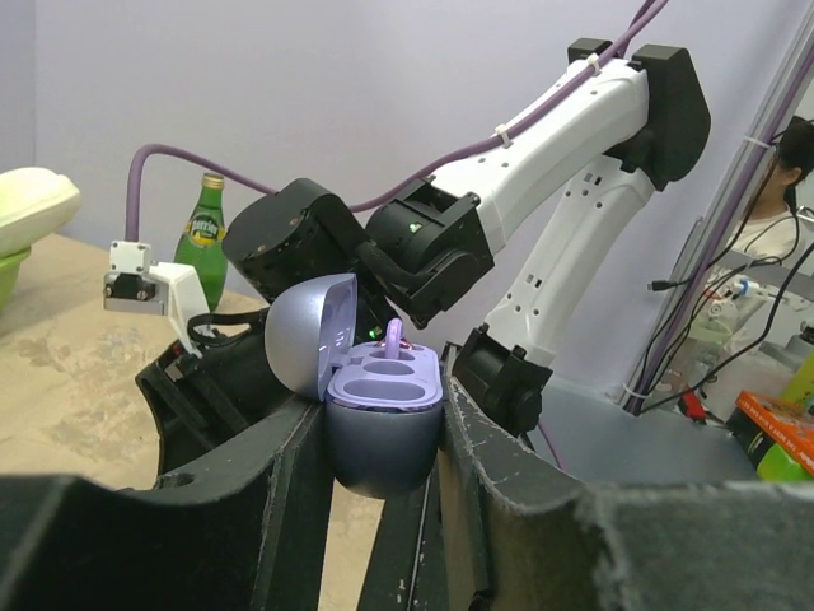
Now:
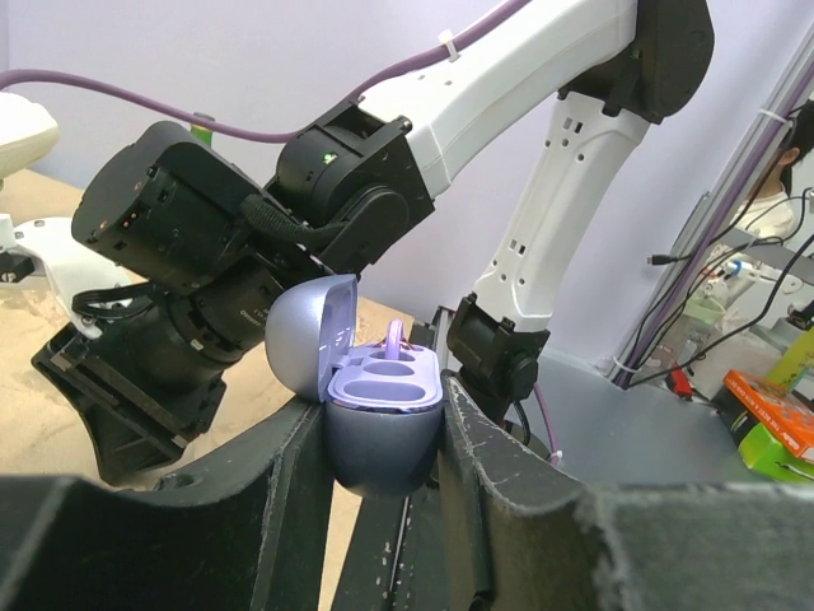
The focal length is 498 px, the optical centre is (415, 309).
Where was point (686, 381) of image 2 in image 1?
[698, 404]
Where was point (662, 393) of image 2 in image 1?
[675, 418]
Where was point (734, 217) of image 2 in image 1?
[729, 239]
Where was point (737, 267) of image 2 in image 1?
[743, 287]
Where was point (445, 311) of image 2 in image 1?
[453, 346]
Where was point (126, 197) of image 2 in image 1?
moved
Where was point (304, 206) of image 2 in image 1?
moved
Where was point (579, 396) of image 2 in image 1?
[590, 425]
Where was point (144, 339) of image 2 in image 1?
moved
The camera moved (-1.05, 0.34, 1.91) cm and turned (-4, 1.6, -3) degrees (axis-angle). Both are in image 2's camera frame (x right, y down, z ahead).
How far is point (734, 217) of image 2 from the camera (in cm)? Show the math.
In image 1: (729, 239)
Lens distortion: small
Corrected for the turn = (729, 239) rotated by (4, -1.6, 3) degrees = (717, 221)
Shift in x = 717 − 734 = -17 px
Pixels from centre = 717 − 415 = 302 px
Depth = (focal length × move right − pixels from centre × move ahead) ÷ shift = (498 × (-1.05) − 302 × 1.91) ÷ (-17) = (-522.9 − 576.82) ÷ (-17) = -1099.72 ÷ (-17) = 64.7 cm
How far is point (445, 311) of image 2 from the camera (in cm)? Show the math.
In image 1: (453, 346)
Lens distortion: small
Corrected for the turn = (453, 346) rotated by (4, -1.6, 3) degrees = (438, 313)
Shift in x = 438 − 445 = -7 px, too small to triangulate
Estimated depth ≈ 79.8 cm
